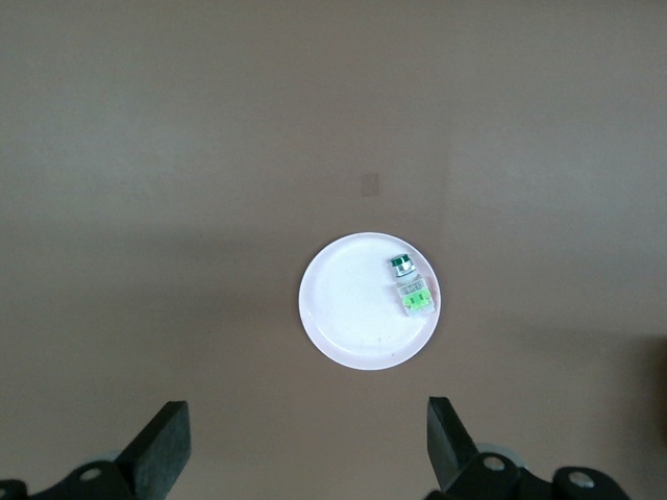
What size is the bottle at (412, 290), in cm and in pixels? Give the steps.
Physical size ≈ 8.2 cm
Edge pixels: (399, 256), (422, 314)
Size in pixels = sqrt((422 - 399)^2 + (314 - 256)^2) = 62 px
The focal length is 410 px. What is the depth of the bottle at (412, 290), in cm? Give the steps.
Distance = focal length * physical size / size in pixels = 410 * 8.2 / 62 = 54.2 cm
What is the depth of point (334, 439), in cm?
57.0
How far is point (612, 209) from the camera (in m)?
0.510
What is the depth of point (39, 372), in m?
0.580
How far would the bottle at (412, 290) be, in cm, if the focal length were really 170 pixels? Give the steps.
Distance = focal length * physical size / size in pixels = 170 * 8.2 / 62 = 22.5 cm
